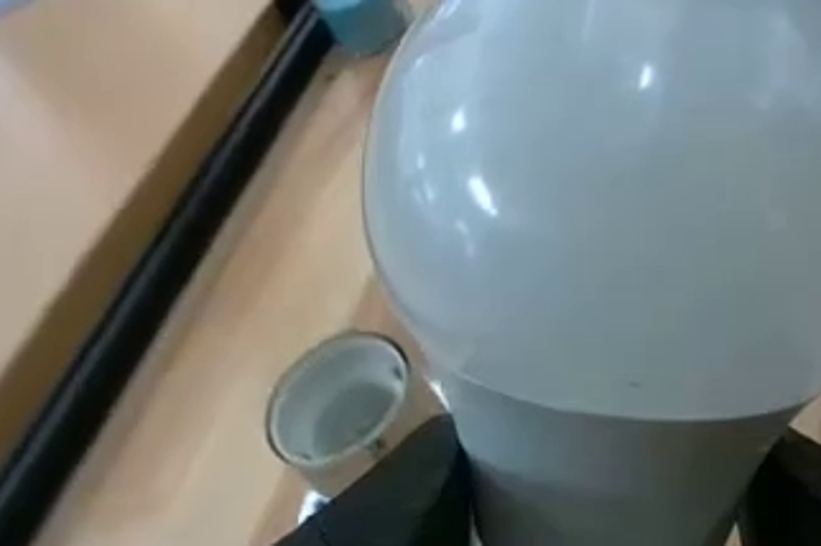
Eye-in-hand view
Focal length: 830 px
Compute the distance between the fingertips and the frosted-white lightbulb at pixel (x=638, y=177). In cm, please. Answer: 5.3 centimetres
